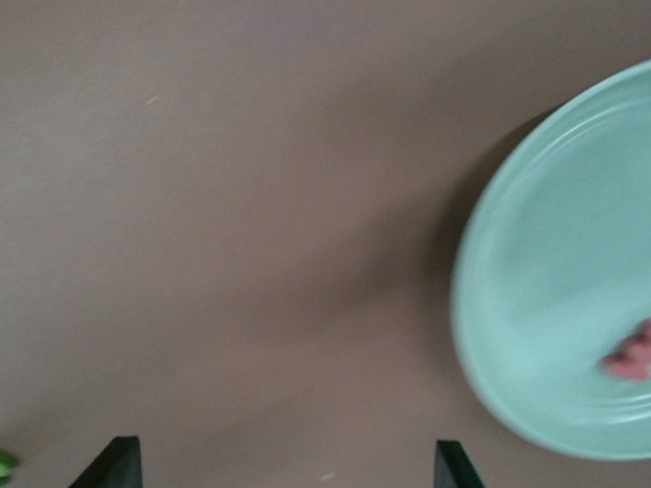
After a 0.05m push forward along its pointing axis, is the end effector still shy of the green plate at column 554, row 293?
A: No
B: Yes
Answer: B
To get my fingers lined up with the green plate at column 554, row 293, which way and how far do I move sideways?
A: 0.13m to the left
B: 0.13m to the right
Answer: B
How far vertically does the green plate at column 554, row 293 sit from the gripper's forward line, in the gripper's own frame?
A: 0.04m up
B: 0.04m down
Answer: A
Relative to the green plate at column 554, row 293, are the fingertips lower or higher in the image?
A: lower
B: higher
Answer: A
